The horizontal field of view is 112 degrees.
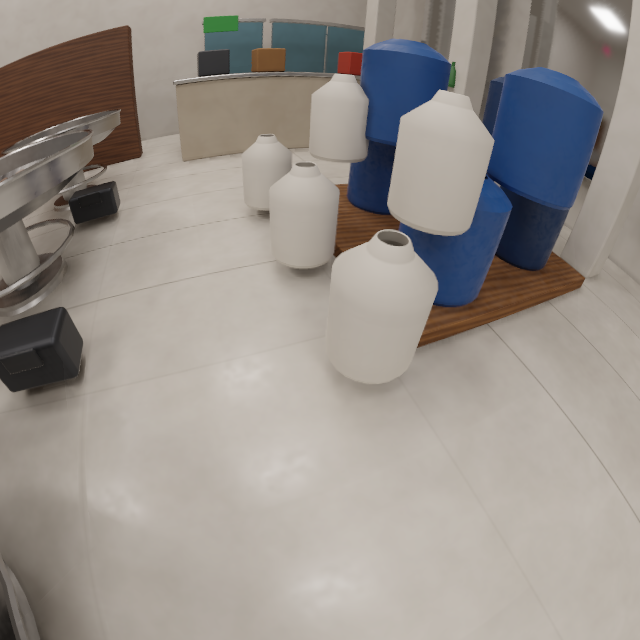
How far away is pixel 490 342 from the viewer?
1.369 m

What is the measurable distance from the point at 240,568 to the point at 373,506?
421 millimetres

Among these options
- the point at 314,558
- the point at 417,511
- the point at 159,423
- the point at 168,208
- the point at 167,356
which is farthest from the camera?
the point at 168,208

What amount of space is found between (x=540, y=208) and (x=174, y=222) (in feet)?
7.487

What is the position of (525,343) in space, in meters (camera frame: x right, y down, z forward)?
(0.995, 0.114, 1.375)

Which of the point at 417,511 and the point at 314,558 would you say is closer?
the point at 314,558

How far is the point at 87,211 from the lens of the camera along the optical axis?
1.929m

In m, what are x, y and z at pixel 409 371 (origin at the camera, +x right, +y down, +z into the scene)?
(0.347, 0.200, 1.231)

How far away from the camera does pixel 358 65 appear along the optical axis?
3.229 meters

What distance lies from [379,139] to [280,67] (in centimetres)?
289.0

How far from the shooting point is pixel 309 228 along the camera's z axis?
1.380 meters

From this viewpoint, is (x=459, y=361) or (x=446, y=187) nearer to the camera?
(x=446, y=187)

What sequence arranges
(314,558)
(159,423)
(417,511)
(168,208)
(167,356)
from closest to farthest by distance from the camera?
(314,558) < (417,511) < (159,423) < (167,356) < (168,208)

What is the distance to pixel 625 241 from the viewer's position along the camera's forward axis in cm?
204.2

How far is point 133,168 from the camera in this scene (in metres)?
3.095

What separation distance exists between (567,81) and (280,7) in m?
5.219

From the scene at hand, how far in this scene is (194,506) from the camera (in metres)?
0.807

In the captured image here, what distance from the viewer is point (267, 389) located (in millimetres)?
1138

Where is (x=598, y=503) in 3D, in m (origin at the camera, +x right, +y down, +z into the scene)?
(1.039, 0.685, 0.773)

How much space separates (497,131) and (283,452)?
1486mm

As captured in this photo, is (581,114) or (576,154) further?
(576,154)

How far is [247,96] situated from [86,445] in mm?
3502

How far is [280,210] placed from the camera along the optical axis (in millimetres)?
1349
